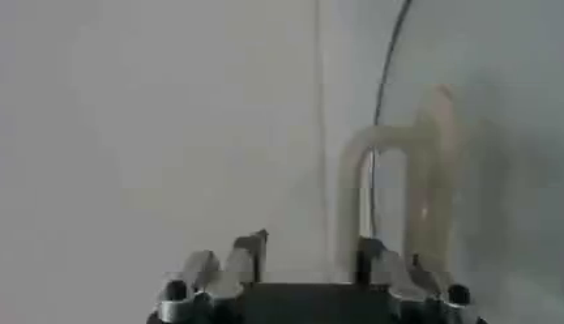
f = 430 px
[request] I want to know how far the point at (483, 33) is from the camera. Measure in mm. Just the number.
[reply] 208
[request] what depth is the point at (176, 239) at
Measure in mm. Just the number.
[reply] 563
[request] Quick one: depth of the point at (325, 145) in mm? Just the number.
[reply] 557
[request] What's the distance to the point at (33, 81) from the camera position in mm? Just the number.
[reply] 516
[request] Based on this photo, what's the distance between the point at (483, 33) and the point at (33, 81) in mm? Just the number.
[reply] 507
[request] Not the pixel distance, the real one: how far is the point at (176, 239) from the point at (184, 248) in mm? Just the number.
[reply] 16
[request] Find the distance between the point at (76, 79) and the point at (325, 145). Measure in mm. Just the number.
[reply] 320
